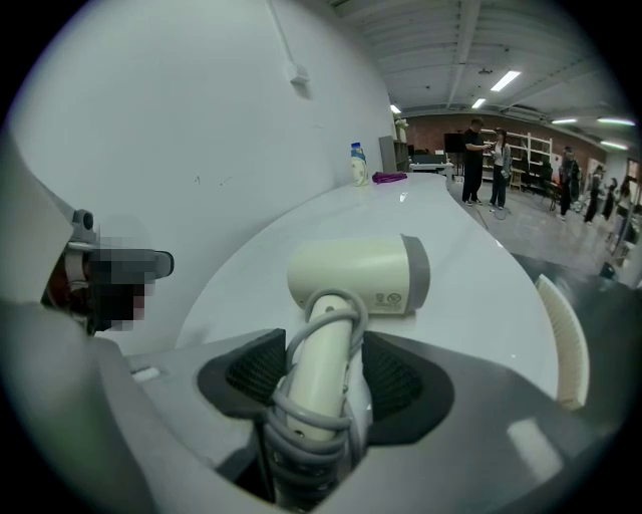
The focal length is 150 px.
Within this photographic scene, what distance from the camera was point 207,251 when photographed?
14.47 inches

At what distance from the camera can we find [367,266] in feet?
0.391

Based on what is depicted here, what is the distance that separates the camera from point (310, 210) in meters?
0.506

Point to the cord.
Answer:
(302,428)

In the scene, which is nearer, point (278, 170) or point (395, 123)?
point (278, 170)

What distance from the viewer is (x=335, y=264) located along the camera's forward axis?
0.124 metres

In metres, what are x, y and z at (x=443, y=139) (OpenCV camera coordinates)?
(3.954, -3.835, 3.405)

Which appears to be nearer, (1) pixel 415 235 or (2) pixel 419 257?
(2) pixel 419 257

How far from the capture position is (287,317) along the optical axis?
167mm

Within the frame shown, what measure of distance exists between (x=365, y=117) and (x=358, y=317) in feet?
4.922

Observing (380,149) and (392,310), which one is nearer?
(392,310)

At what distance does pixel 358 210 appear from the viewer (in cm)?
40.0

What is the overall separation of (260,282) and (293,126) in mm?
637

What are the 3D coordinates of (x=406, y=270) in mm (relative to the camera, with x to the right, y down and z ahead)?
(60, 10, 100)

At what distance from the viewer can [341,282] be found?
0.117 meters

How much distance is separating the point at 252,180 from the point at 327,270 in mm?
470

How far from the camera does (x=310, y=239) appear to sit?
321mm

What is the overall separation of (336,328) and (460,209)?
0.408m
